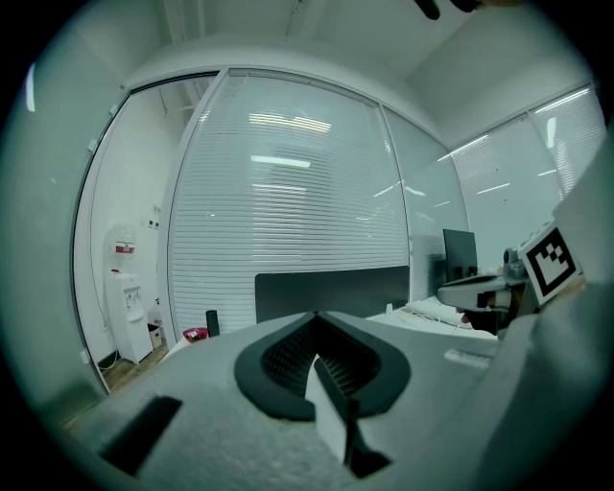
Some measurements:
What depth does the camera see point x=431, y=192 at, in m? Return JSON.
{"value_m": 0.914}

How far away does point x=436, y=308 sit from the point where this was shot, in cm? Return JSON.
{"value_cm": 52.8}

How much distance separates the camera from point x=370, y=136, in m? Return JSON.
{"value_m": 0.776}

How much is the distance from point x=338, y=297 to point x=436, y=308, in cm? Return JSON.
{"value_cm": 49.5}

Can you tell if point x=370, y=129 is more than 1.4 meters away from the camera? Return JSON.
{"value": false}

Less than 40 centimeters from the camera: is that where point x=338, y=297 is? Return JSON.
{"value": false}

